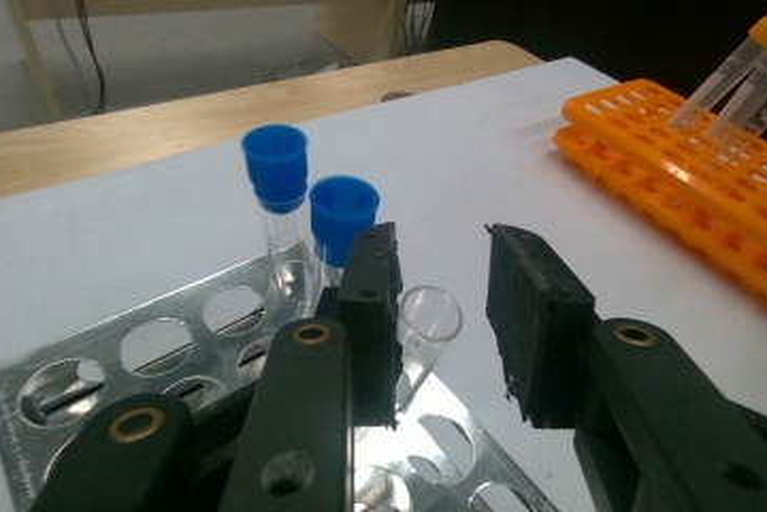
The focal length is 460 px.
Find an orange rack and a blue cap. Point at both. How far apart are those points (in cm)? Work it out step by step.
Orange rack: pixel (753, 208), depth ≈ 29.2 cm
Blue cap: pixel (275, 144), depth ≈ 11.7 cm
Offset in the image plane ≈ 25.8 cm
Depth offset = 29.2 - 11.7 = 17.5 cm
Straight-line distance = √(offset in the image plane² + depth offset²) = √(25.8² + 17.5²) = 31.2 cm
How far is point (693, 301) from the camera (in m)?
0.290
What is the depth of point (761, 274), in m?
0.288
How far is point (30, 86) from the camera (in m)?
1.471
